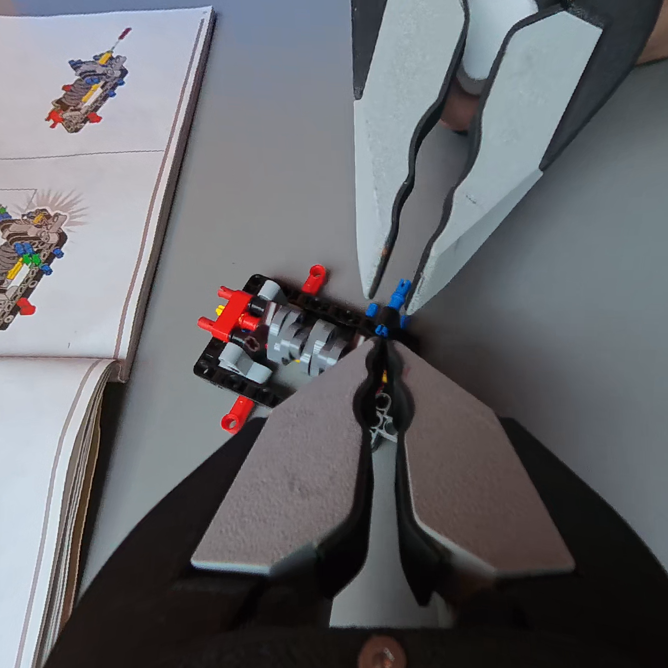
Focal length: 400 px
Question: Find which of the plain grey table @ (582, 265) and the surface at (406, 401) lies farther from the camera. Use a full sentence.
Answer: Ranking the plain grey table @ (582, 265) and the surface at (406, 401) by depth, the farther comes out as the plain grey table @ (582, 265).

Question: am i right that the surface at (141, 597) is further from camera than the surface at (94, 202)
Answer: Nope

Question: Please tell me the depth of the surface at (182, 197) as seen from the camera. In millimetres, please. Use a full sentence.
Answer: The distance from the camera to the surface at (182, 197) is 251 millimetres.

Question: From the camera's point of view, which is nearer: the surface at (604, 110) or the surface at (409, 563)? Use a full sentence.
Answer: Of the two, the surface at (604, 110) and the surface at (409, 563), the one nearest the camera is the surface at (409, 563).

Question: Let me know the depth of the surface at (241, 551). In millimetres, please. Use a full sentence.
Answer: The camera is separated from the surface at (241, 551) by 65 millimetres.

